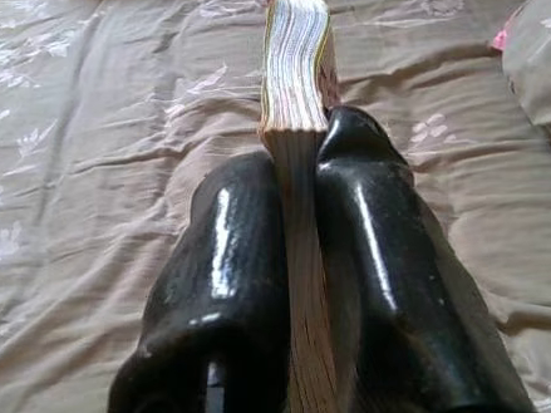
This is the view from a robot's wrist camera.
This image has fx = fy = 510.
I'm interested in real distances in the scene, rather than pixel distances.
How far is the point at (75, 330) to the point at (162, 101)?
roughly 347 mm
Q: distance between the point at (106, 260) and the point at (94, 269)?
They're about 14 mm apart.
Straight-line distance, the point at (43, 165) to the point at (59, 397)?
~326 mm
